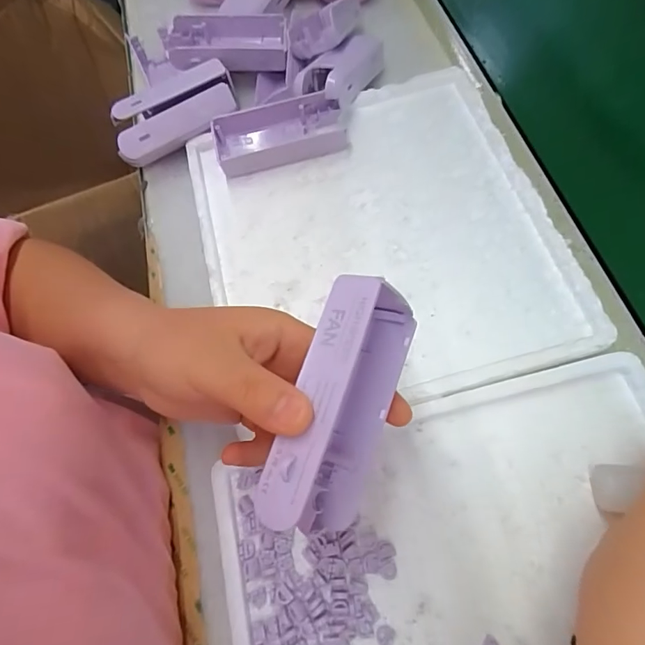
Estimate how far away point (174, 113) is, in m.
0.37
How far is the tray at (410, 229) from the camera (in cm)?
33.8
